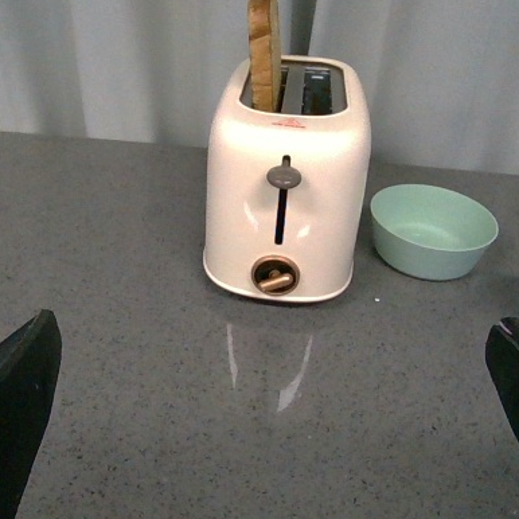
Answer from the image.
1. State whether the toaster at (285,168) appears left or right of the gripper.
right
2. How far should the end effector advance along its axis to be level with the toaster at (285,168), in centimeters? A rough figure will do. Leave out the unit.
26
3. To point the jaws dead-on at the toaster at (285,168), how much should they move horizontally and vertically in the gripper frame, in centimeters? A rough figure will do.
right by 4, down by 9
